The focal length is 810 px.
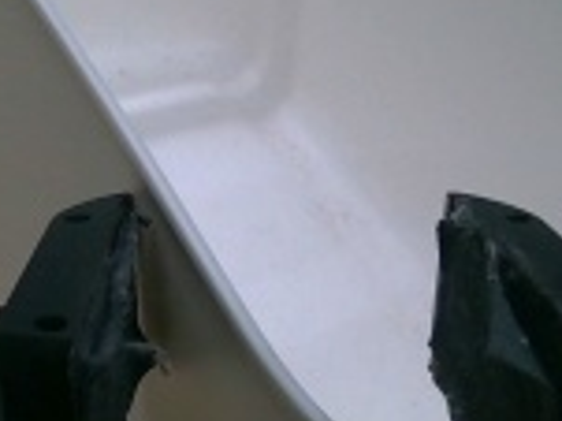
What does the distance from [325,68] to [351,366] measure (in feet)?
0.408

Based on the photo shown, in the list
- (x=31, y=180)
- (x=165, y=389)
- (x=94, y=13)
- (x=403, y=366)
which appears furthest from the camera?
(x=94, y=13)

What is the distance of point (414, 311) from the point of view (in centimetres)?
29.1

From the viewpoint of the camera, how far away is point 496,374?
0.285 ft

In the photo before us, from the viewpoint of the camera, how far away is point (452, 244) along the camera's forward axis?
0.349 ft

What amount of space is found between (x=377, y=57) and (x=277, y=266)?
0.090 m

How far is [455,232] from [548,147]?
18.1 centimetres

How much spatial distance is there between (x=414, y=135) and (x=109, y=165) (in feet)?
0.681

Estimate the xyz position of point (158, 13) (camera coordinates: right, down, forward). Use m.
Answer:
(-0.051, -0.080, 0.329)

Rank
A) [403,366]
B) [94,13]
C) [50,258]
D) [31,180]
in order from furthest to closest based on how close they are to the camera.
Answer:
[94,13]
[403,366]
[31,180]
[50,258]

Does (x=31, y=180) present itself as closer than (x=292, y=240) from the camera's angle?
Yes

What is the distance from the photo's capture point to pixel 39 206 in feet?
0.512

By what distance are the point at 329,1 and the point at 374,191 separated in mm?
78

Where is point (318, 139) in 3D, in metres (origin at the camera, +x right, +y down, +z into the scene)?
(0.014, -0.029, 0.330)

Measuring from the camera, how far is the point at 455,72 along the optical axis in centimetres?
29.2

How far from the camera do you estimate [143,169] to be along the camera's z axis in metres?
0.100

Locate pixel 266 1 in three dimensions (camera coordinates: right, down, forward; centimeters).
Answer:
(-0.7, -8.6, 33.5)

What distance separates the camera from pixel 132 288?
96mm

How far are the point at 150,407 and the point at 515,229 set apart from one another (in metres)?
0.058

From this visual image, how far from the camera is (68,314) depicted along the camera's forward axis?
74mm

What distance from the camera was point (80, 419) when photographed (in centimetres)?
7.2

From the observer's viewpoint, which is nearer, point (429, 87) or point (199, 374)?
point (199, 374)

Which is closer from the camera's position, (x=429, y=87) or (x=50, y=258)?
(x=50, y=258)
